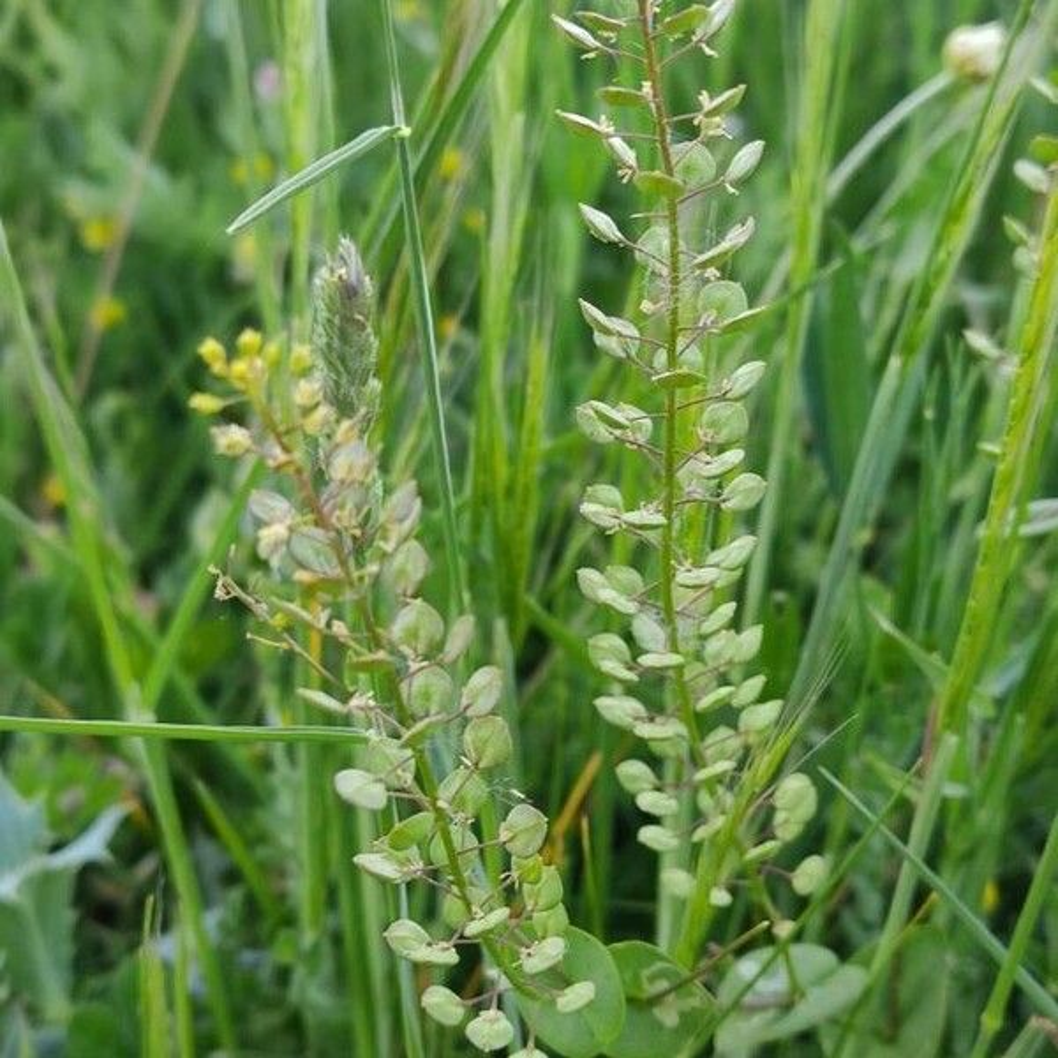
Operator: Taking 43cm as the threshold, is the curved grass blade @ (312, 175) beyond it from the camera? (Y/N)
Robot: N
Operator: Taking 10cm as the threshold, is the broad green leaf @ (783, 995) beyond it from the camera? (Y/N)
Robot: Y
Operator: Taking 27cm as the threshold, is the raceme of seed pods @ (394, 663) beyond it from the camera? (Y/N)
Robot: N
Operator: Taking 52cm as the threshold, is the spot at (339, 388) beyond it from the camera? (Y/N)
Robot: N
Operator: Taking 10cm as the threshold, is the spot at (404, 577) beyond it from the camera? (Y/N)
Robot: Y
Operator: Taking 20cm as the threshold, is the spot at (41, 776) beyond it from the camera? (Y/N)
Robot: Y
